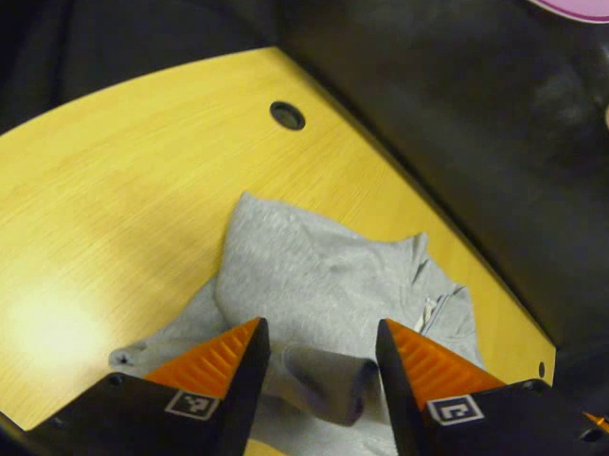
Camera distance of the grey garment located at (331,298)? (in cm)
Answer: About 24.7 cm
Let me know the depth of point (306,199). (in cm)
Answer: About 34.2 cm
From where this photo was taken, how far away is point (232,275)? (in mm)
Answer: About 221 mm
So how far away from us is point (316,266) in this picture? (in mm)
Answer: About 253 mm
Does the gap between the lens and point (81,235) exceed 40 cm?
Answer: No
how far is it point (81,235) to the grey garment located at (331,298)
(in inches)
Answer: About 8.3 in
